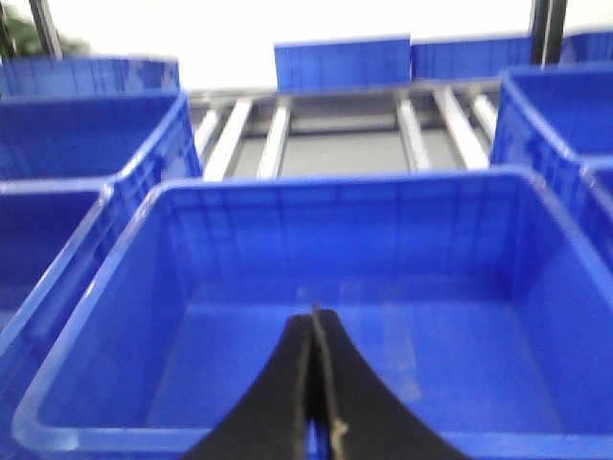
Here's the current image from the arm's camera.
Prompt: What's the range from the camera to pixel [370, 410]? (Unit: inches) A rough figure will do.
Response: 3

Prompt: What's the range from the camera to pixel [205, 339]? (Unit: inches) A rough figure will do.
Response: 22

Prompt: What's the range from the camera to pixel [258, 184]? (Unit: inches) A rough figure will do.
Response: 21

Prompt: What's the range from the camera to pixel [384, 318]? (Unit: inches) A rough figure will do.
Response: 23

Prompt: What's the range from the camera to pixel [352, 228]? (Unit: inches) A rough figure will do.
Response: 22

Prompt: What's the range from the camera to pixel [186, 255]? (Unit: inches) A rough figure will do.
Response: 24

